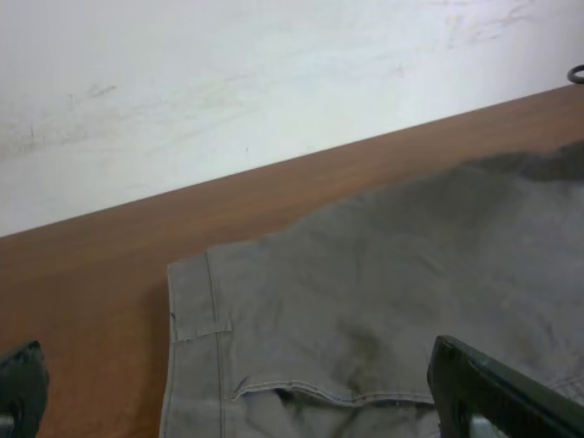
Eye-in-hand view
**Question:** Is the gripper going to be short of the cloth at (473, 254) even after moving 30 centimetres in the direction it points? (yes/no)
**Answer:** No

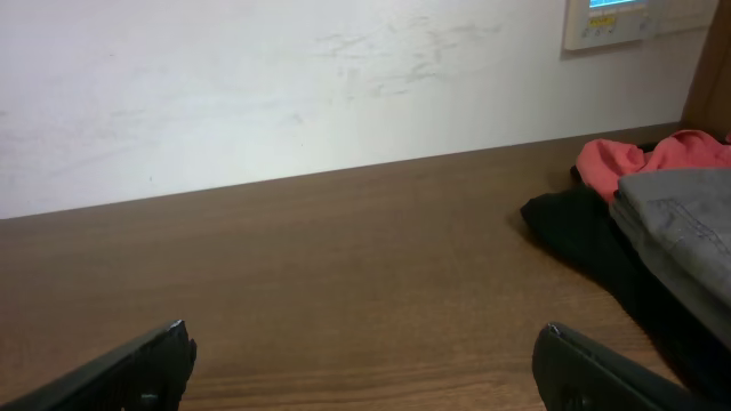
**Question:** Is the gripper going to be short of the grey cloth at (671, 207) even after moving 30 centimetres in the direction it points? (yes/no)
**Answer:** No

